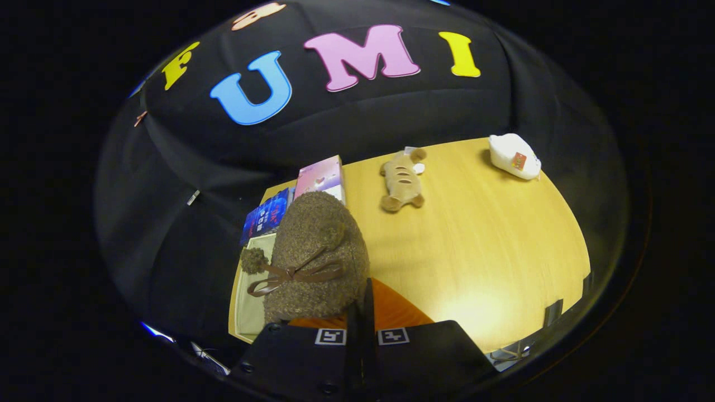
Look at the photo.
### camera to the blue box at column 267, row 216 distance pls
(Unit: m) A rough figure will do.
0.59 m

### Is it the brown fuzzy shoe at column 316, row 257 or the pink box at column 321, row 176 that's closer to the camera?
the brown fuzzy shoe

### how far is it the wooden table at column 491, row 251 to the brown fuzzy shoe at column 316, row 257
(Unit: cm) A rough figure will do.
39 cm

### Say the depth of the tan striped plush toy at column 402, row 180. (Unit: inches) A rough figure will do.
19 in

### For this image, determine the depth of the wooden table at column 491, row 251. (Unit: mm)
325 mm

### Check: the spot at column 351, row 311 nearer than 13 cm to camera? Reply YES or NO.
YES

